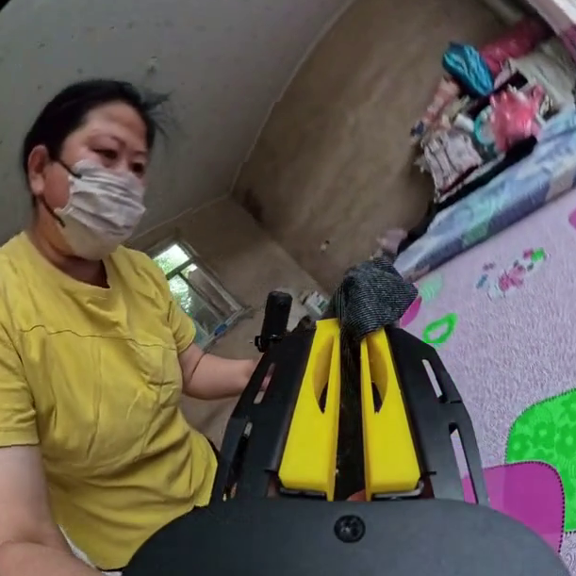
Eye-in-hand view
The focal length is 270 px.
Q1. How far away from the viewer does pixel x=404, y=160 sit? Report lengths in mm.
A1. 2752 millimeters

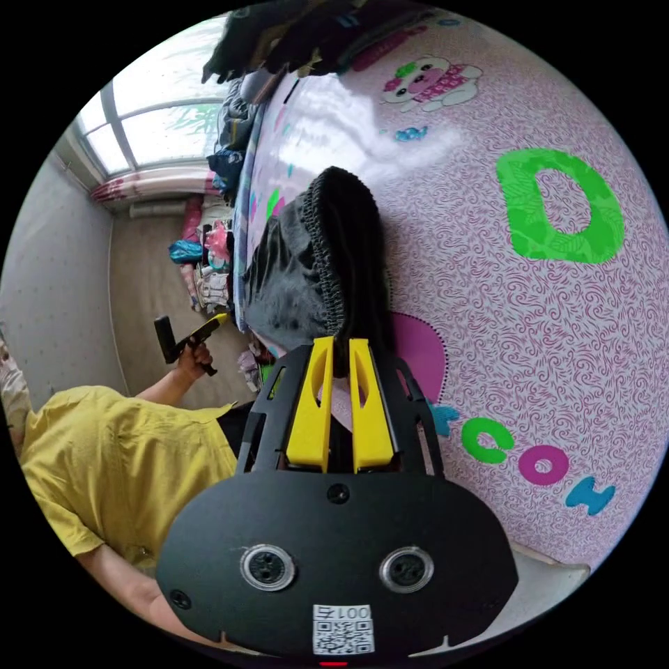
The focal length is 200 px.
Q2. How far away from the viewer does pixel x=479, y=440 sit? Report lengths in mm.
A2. 136 millimeters

